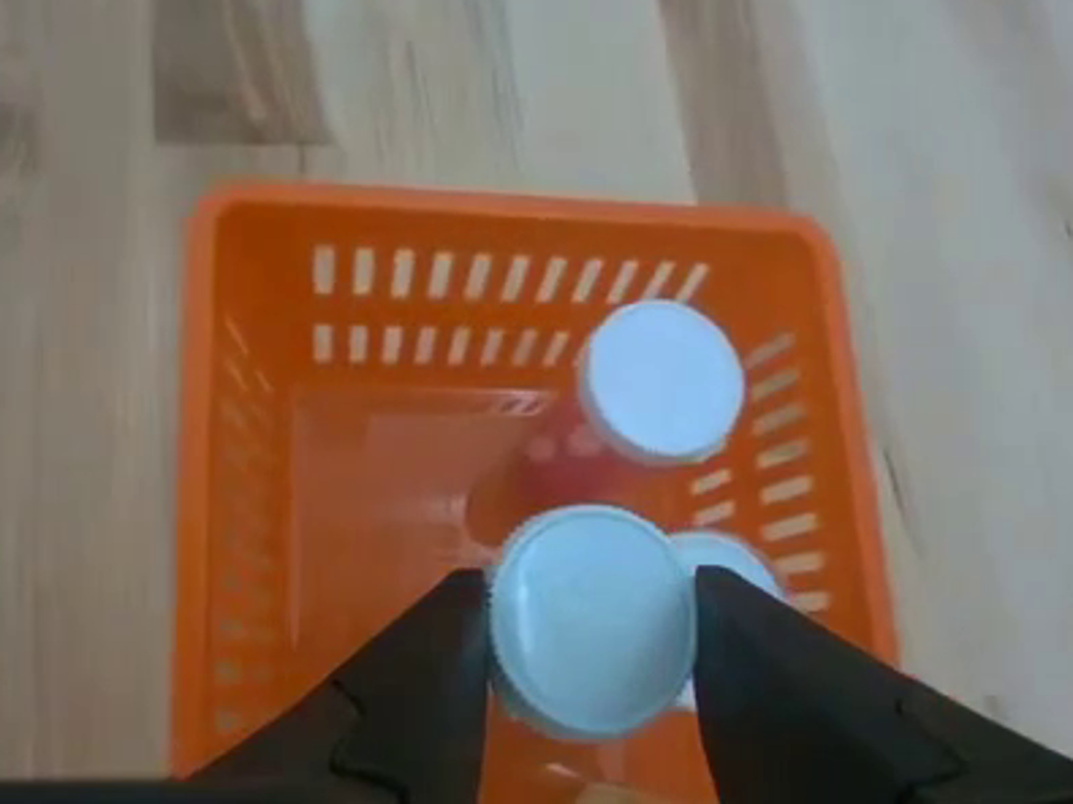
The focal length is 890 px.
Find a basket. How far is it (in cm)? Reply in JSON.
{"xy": [397, 308], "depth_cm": 17.1}
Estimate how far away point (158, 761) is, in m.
0.170
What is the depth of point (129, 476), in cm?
18.2
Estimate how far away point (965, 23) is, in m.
0.264
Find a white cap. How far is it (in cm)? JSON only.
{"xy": [661, 373], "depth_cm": 14.0}
